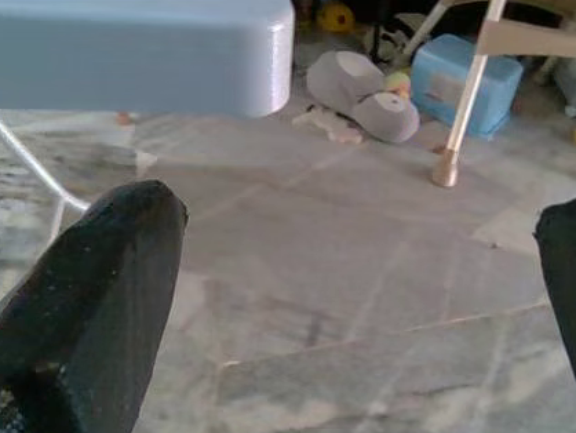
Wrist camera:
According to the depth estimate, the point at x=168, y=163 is 1.353 meters from the camera.
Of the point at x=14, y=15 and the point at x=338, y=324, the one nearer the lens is the point at x=14, y=15.
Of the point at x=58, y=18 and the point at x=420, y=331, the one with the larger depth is the point at x=420, y=331.
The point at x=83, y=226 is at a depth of 0.078 meters.
